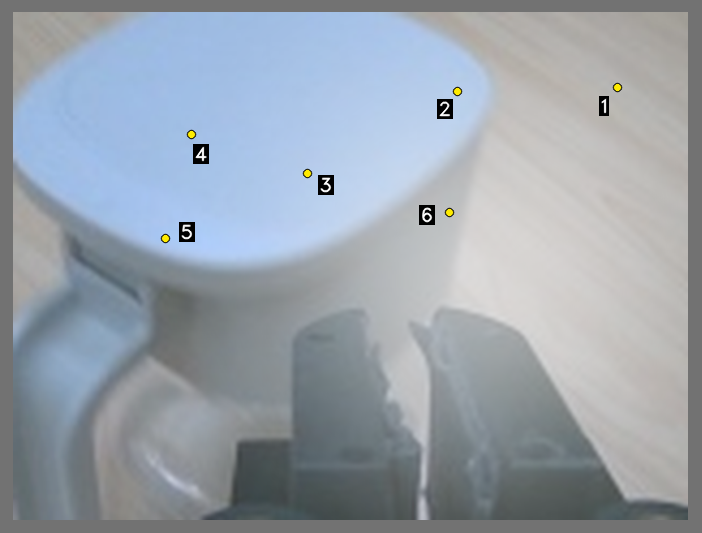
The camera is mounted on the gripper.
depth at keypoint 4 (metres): 0.166
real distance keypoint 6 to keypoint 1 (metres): 0.247
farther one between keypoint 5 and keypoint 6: keypoint 6
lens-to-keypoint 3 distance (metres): 0.160
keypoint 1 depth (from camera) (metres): 0.396
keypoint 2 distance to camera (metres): 0.179
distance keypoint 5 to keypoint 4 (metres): 0.027
